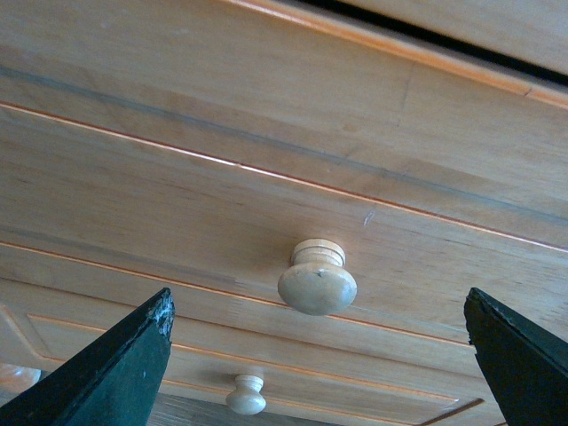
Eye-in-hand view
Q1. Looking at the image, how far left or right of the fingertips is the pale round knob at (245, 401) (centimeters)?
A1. Left: 3.3 centimeters

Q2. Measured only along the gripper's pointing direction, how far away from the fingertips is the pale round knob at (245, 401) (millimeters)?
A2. About 58 millimeters

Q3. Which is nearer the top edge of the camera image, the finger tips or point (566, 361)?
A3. The finger tips

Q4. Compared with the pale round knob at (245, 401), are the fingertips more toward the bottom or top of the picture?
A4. Top

